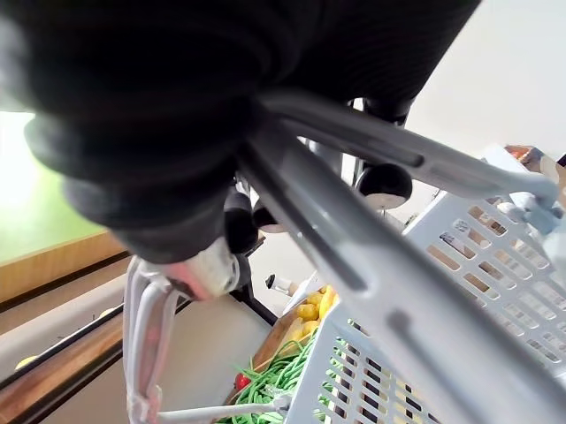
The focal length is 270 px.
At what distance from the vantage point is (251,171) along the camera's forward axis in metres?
0.066

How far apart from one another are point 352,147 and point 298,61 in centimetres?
3.0

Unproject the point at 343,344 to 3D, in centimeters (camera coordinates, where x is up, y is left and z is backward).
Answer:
(-13.1, -7.2, -28.6)

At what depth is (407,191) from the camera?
0.091 m

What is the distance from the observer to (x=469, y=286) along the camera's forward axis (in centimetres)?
24.0

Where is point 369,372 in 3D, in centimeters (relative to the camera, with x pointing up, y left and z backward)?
(-15.5, -9.6, -27.6)

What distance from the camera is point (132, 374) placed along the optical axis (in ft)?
0.458

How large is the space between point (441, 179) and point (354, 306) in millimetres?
65

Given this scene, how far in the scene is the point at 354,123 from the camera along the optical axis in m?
0.076

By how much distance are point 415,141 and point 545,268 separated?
0.718 ft

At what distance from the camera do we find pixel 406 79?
0.231ft

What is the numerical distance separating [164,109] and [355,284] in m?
0.050

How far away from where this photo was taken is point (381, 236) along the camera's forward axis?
57 mm

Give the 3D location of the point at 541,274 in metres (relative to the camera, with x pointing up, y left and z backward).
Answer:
(-0.041, -0.211, -0.210)

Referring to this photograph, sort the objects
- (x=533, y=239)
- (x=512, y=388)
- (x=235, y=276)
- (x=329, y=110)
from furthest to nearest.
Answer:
(x=533, y=239), (x=235, y=276), (x=329, y=110), (x=512, y=388)

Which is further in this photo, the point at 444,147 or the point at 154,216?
the point at 444,147

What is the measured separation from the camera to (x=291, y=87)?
68 millimetres

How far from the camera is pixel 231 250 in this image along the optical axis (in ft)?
0.333

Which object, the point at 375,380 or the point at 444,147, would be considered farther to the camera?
the point at 375,380

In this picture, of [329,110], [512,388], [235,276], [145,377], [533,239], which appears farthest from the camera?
[533,239]

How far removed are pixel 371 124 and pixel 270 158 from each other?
0.035 meters

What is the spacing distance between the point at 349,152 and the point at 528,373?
6.5cm
